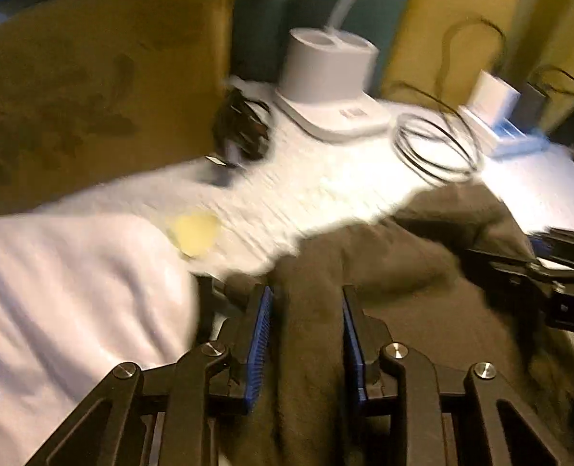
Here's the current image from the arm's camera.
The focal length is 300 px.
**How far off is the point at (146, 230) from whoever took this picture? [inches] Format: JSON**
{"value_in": 4.6}

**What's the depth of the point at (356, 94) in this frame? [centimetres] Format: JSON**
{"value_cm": 27.4}

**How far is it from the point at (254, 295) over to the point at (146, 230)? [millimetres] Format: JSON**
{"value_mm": 54}

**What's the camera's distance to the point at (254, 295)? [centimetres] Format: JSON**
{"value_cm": 11.5}

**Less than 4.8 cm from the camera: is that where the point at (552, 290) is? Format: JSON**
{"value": false}

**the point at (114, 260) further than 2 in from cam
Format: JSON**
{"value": true}

